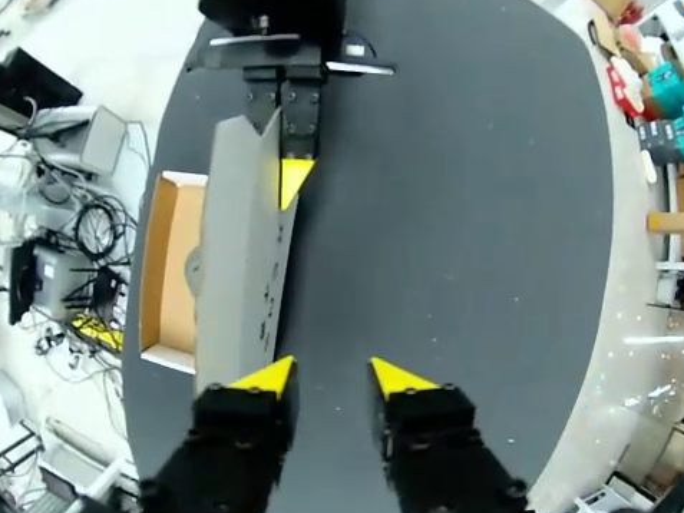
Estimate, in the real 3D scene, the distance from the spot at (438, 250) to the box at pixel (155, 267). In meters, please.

0.310

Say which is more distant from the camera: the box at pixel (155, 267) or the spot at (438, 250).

spot at (438, 250)

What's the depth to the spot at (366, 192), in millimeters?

317

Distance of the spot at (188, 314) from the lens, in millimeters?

298

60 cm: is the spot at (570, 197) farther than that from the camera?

Nope.

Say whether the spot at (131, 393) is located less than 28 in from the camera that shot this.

Yep.

